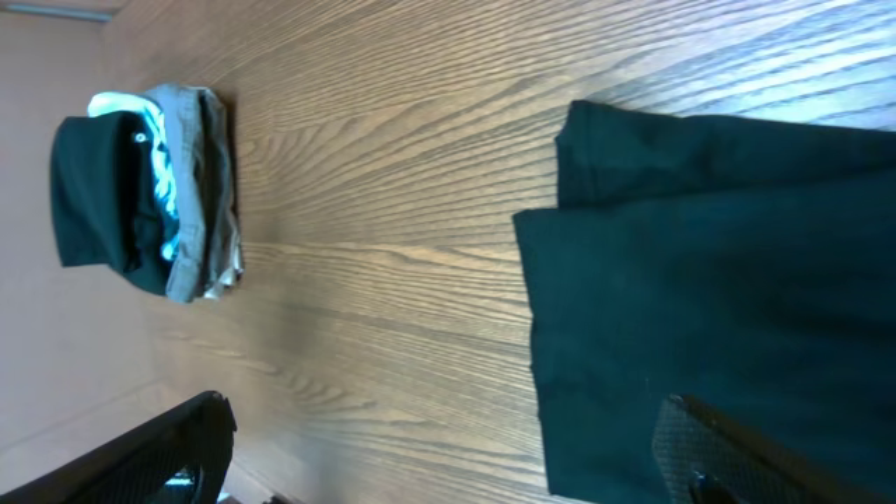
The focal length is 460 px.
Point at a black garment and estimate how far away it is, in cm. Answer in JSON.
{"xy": [107, 219], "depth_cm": 53.6}
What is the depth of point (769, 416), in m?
0.205
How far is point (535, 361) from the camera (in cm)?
28.1
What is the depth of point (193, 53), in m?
0.602
